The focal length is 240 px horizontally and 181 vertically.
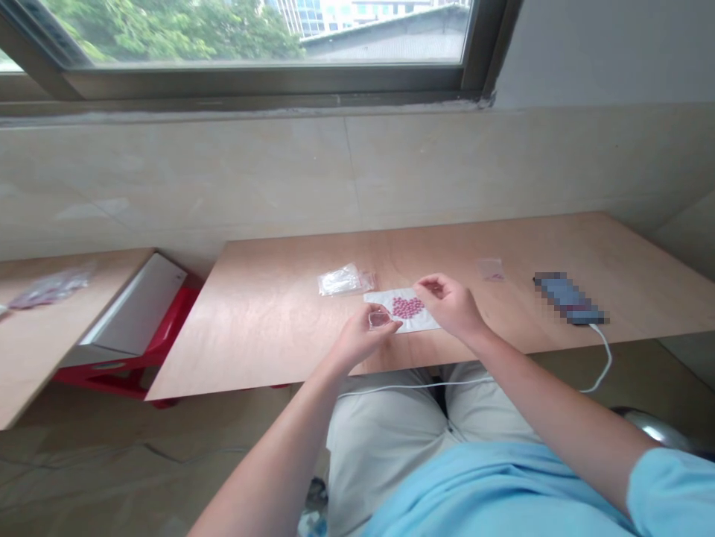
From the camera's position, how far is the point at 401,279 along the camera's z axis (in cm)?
58.9

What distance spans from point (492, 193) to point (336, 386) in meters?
0.695

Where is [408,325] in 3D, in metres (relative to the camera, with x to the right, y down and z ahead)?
(0.106, 0.155, 0.487)

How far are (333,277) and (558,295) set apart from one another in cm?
52.1

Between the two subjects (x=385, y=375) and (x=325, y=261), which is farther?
(x=325, y=261)

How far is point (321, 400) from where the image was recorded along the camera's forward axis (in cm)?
31.5

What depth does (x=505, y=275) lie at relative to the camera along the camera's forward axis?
561mm

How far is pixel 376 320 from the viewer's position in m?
0.445

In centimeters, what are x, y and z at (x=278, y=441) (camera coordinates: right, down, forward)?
(-8.7, 25.8, 28.5)

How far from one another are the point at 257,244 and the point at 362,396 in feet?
1.916

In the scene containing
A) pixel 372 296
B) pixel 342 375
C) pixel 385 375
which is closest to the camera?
pixel 342 375

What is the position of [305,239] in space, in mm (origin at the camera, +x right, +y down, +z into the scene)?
(-148, -114, 753)

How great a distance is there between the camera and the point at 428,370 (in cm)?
56.2

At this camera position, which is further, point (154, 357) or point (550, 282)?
point (154, 357)

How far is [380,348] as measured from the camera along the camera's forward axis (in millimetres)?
458

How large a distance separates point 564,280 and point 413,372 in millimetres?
462

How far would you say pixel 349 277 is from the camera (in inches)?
22.86

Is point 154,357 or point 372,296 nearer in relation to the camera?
point 372,296

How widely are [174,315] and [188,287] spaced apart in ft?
0.461

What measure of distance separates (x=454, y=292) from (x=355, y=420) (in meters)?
0.324

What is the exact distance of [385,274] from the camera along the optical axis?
23.85 inches

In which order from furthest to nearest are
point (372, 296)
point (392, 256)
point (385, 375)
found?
1. point (392, 256)
2. point (372, 296)
3. point (385, 375)

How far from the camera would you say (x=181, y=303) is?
81.0 centimetres
